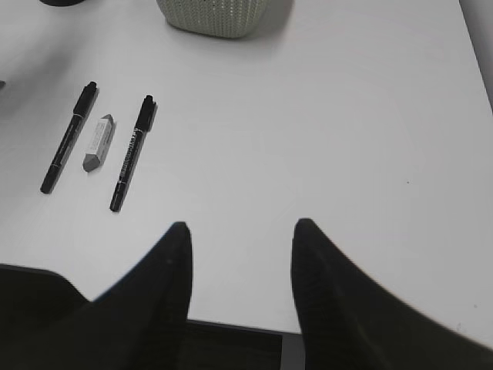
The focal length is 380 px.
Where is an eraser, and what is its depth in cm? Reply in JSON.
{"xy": [98, 142], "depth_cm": 37.5}
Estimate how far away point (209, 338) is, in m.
0.31
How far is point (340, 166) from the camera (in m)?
0.39
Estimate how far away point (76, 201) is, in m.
0.36
